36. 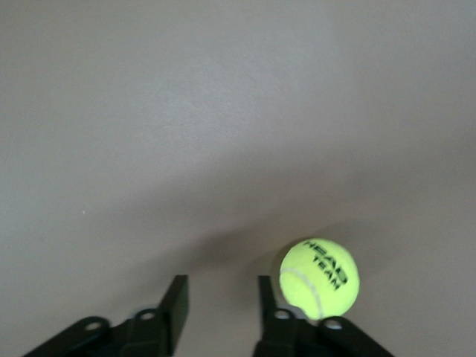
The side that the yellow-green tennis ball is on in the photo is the right.
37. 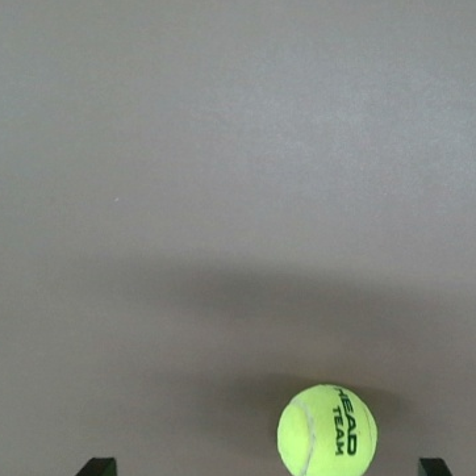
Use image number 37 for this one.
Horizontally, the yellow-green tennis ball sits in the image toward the right.
